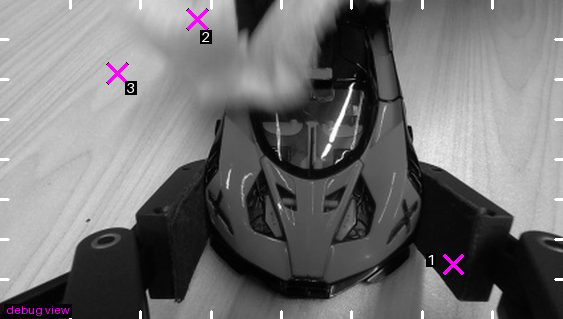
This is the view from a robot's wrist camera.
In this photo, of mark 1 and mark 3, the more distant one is mark 3.
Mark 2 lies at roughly 73mm from the camera.
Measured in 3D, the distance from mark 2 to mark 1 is 88mm.
